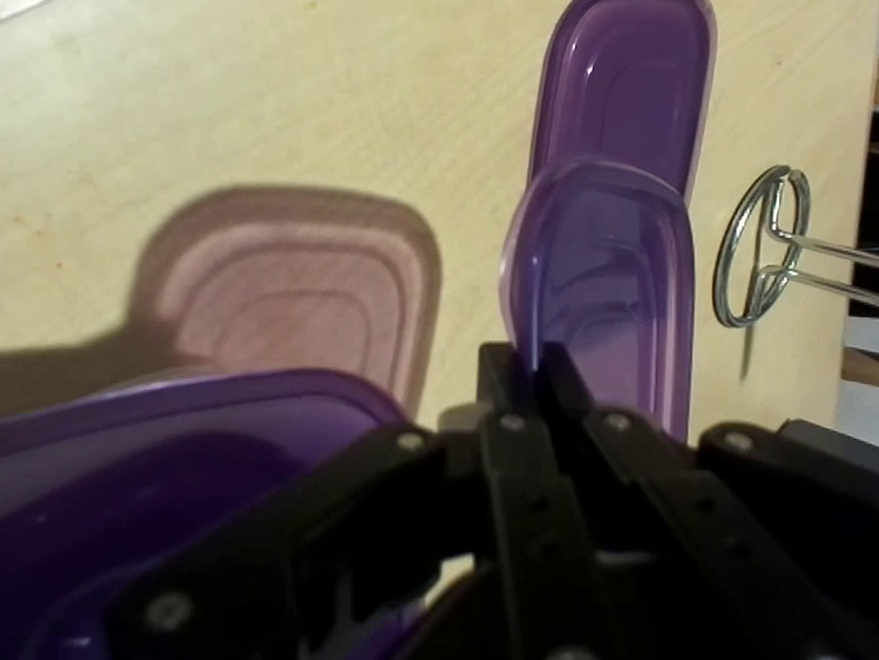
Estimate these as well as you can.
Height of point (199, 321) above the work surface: 0.0 inches.
